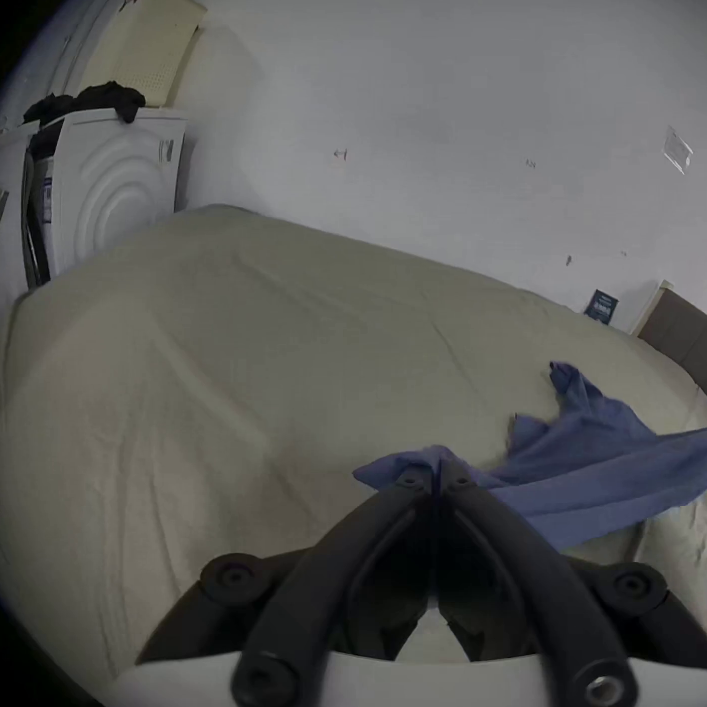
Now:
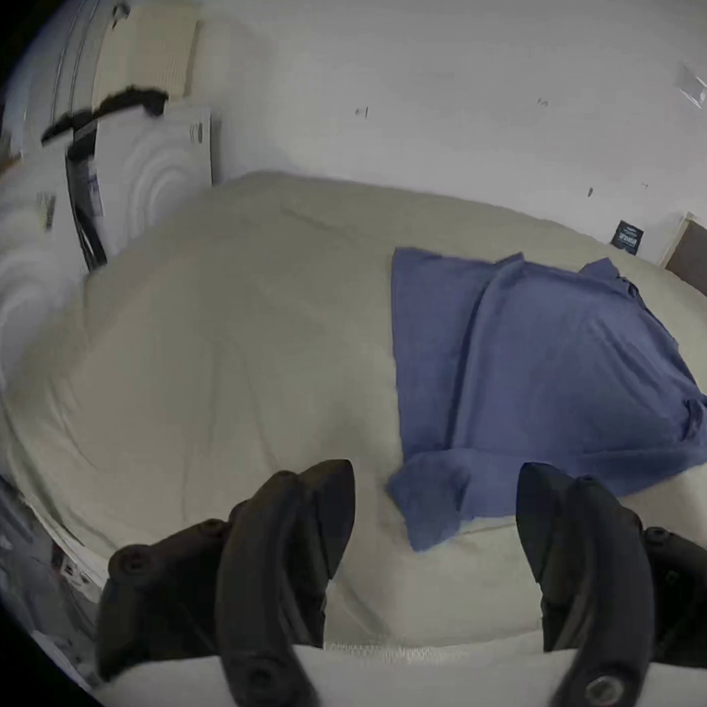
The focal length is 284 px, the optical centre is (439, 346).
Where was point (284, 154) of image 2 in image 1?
[253, 190]
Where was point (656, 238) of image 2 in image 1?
[630, 307]
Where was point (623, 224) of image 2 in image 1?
[598, 293]
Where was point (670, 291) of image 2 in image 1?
[648, 364]
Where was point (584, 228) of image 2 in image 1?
[559, 297]
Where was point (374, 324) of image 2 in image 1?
[323, 444]
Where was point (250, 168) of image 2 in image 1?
[216, 199]
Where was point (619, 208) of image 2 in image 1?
[595, 278]
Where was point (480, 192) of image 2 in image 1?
[456, 255]
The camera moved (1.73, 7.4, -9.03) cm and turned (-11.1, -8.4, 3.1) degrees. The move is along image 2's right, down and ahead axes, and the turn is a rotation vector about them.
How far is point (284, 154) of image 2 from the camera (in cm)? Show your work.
Same point in image 1: (253, 190)
Lens distortion: too large to triangulate
Estimated depth: about 84.5 cm
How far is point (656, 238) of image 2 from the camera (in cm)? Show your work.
Same point in image 1: (630, 307)
Lens distortion: too large to triangulate
Estimated depth: about 112.9 cm
